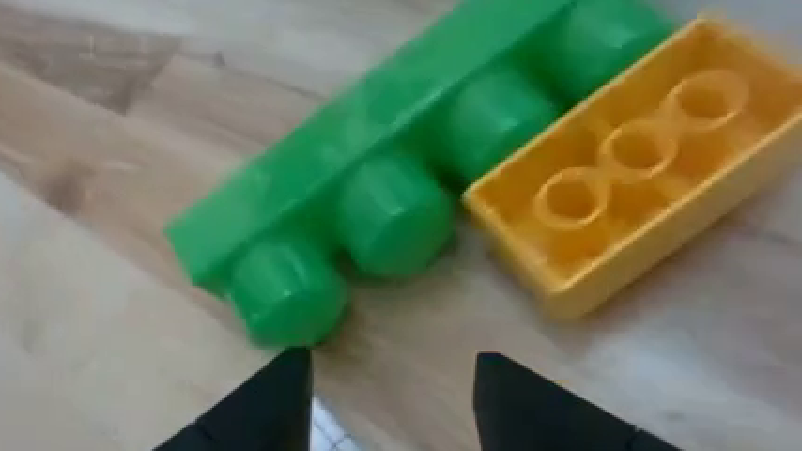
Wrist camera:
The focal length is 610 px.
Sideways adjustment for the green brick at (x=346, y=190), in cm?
Left by 0.8 centimetres

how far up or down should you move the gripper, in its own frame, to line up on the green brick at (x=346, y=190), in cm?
Up by 2.3 centimetres

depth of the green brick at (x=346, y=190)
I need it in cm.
Approx. 14.3 centimetres

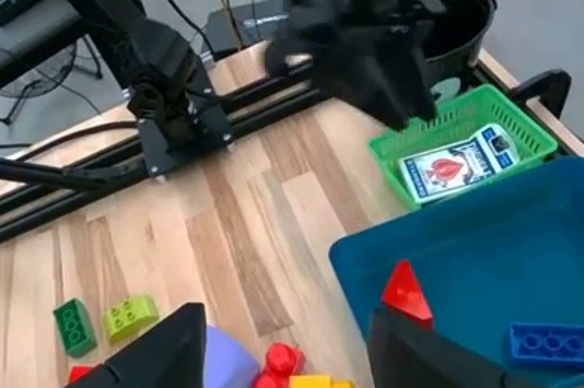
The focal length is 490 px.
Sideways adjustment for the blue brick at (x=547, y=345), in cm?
Right by 24.7 centimetres

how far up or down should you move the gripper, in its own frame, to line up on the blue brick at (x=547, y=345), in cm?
Down by 17.0 centimetres

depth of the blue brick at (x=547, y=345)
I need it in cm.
Approx. 40.9 centimetres

